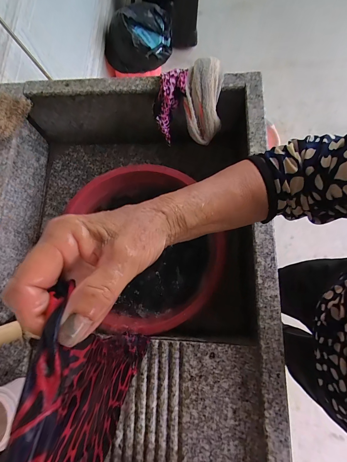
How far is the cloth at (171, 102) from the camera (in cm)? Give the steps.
Edge pixels: (185, 69), (168, 143)
Physical span ≈ 16.9 cm
Apparent span = √((185 − 168)² + (143 − 69)²) = 76 px
Focal length ≈ 260 px
Depth = focal length × physical span ÷ apparent span = 260 × 16.9 ÷ 76 = 57.8 cm
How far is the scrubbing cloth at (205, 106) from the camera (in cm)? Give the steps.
Edge pixels: (205, 57), (201, 145)
Physical span ≈ 19.3 cm
Apparent span = √((205 − 201)² + (145 − 57)²) = 88 px
Depth = focal length × physical span ÷ apparent span = 260 × 19.3 ÷ 88 = 57.0 cm
